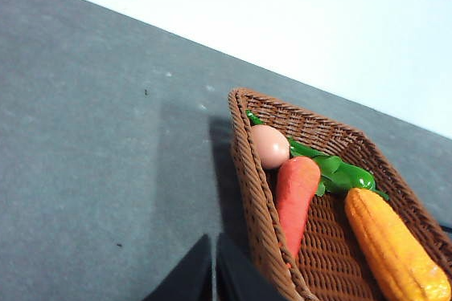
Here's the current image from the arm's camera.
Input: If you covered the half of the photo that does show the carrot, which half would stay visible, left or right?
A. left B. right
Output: A
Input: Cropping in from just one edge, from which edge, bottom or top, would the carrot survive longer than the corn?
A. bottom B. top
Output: A
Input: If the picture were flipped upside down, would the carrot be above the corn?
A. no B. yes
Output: A
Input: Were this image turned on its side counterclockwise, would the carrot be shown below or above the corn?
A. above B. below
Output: B
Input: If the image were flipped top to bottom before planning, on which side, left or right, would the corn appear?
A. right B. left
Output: A
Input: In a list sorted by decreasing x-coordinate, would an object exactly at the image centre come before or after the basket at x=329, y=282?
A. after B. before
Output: A
